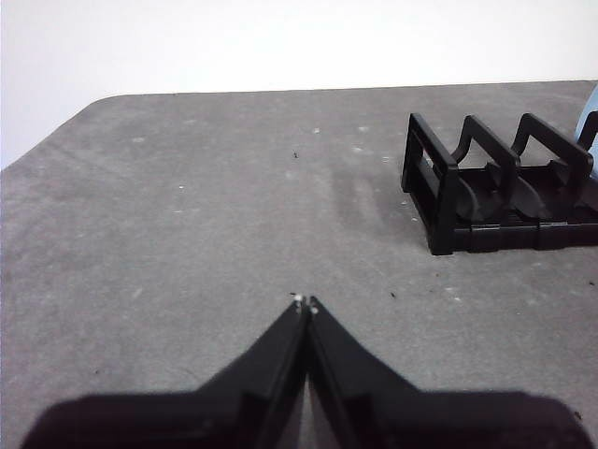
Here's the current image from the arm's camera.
Does the spot at <275, 238> or the spot at <163, 285> sit farther from the camera?

the spot at <275, 238>

Find the depth of the spot at <518, 26>.

0.722 metres

Who's farther from the camera here, the spot at <296, 146> or the spot at <486, 62>?

the spot at <486, 62>

I'd like to know the distance between the spot at <389, 254> and the spot at <296, 146>.

0.244 metres

What's the distance to the spot at <148, 177> from the camera position?

0.471 metres

How far from the camera would you say the spot at <389, 254> is?

0.347 metres

Not the pixel distance, the real one: how far is the spot at <518, 26> from the spot at <148, 177>?

0.654 metres

